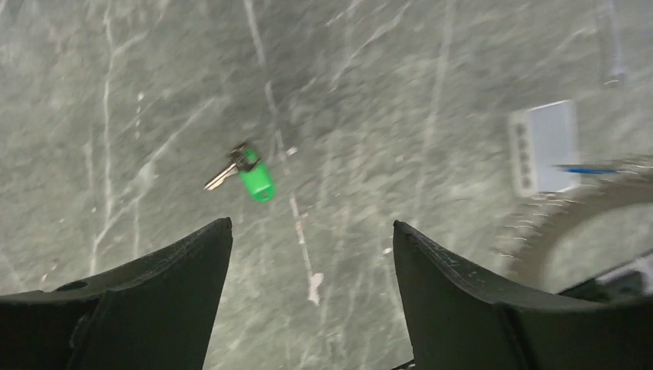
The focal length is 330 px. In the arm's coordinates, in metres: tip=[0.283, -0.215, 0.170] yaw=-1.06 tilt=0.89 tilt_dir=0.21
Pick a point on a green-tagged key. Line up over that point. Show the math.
Green-tagged key: pixel (248, 166)
Going straight down, the gripper lands at: (258, 197)
Gap right in the picture ≈ -0.010 m
Gap up in the picture ≈ 0.027 m
Picture right, in the arm's axes = (cos(yaw), sin(yaw)) = (cos(-1.06), sin(-1.06)) = (0.489, -0.872)
Picture up, in the arm's axes = (-sin(yaw), cos(yaw)) = (0.872, 0.489)
Move = gap right × picture right + gap up × picture up = -0.010 × (0.489, -0.872) + 0.027 × (0.872, 0.489) = (0.019, 0.022) m
Target = tip + move = (0.283, -0.215) + (0.019, 0.022) = (0.302, -0.193) m
Length of the move = √(0.019² + 0.022²) = 0.029 m
Already lined up (within 0.02 m)? 0.029 ≥ 0.02, so no
